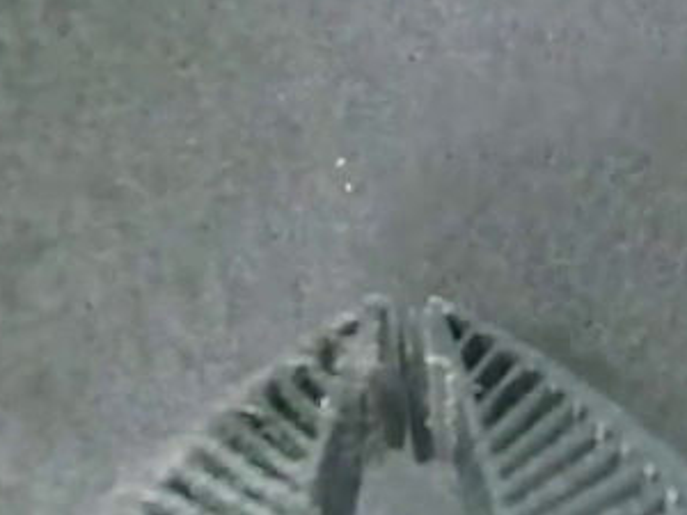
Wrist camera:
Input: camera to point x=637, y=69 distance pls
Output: about 12.7 centimetres
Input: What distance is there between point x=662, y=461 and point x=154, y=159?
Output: about 7.1 centimetres
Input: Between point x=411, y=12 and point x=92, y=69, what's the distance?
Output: about 3.9 centimetres
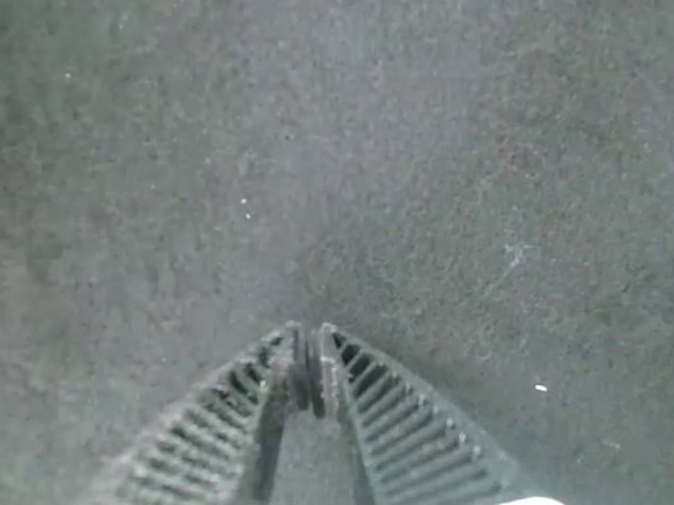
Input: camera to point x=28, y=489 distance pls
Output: about 12.7 centimetres
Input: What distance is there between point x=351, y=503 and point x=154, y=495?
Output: about 6.2 centimetres
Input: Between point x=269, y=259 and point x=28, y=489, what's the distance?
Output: about 7.0 centimetres
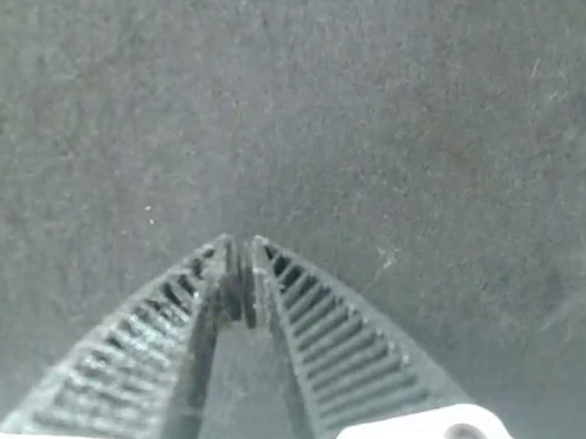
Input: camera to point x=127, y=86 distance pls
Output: about 13.4 centimetres
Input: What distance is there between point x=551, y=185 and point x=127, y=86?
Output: about 11.0 centimetres
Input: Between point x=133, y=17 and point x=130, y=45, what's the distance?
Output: about 0.7 centimetres
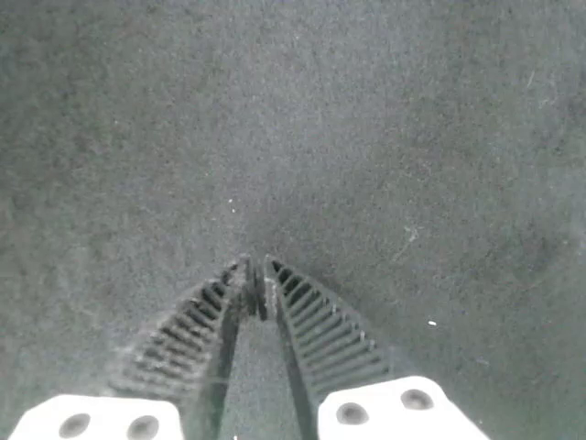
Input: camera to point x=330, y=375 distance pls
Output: about 8.4 centimetres
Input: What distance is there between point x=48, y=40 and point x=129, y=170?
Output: about 4.4 centimetres
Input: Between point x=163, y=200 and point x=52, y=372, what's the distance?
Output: about 6.3 centimetres
